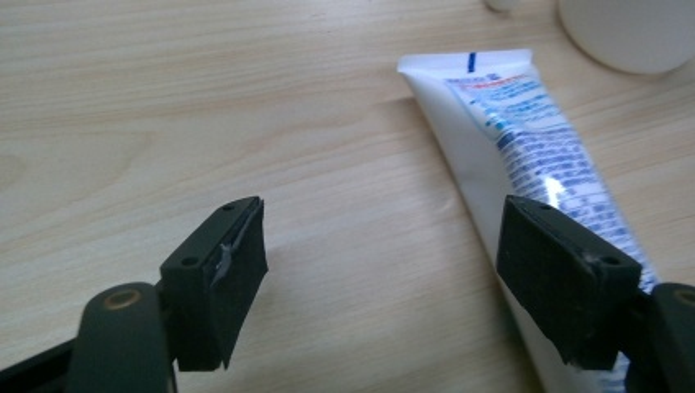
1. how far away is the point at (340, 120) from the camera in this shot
0.149 meters
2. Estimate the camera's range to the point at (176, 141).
0.138 meters
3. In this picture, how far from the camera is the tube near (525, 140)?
0.112 meters
